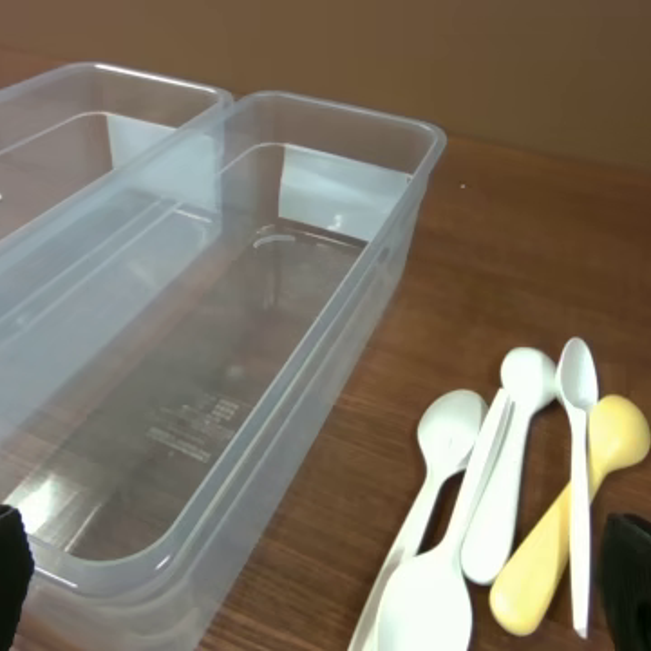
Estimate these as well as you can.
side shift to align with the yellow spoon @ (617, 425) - Right 0.15 m.
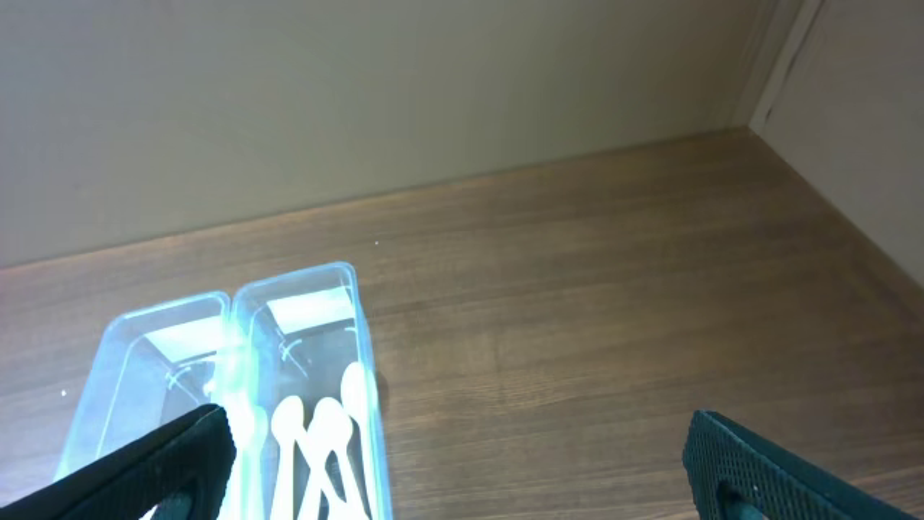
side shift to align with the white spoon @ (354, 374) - Left 0.12 m.
